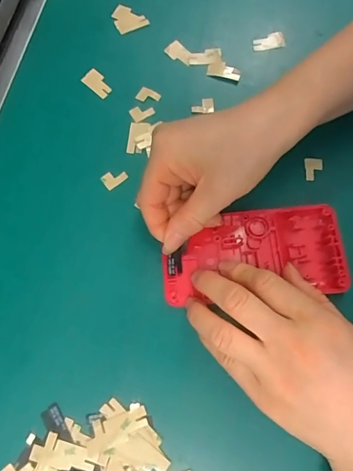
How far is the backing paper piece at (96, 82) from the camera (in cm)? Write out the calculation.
Endpoints: (86, 73), (109, 93)
True size ≈ 2.6 cm
Size in the image = √((109 - 86)² + (93 - 73)²) = 30 px
Focal length ≈ 410 px
Distance = focal length · true size / size in the image = 410 · 2.6 / 30 = 35.5 cm
